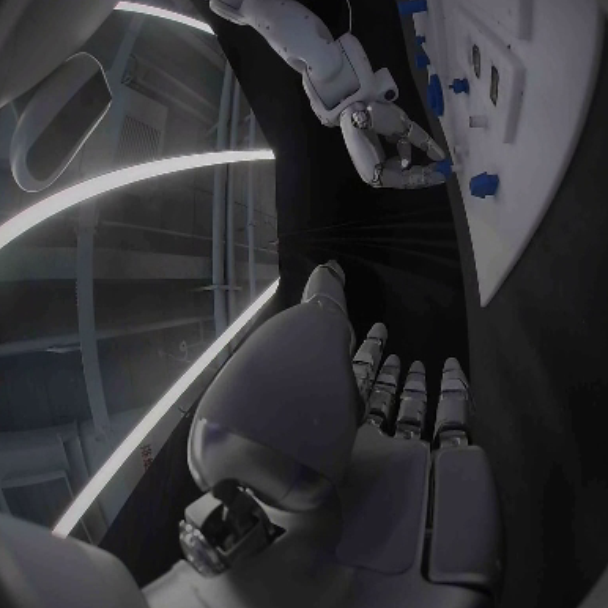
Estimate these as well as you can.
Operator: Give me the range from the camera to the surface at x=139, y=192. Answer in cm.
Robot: Roughly 162.1cm.
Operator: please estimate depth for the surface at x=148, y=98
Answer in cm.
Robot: Depth: 159.1cm.
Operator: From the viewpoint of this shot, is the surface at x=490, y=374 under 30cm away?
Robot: yes
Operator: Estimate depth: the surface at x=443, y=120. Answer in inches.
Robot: It's about 8.7in away.
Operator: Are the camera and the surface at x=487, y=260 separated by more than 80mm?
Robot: yes
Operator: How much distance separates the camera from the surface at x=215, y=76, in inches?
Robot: Its depth is about 88.8in.
